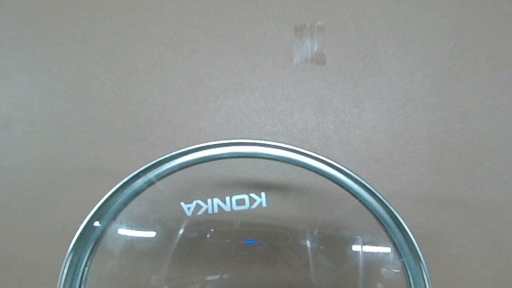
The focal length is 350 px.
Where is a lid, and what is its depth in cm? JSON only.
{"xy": [239, 225], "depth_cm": 25.3}
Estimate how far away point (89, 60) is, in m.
0.26
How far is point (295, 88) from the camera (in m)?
0.25
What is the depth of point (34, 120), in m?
0.26
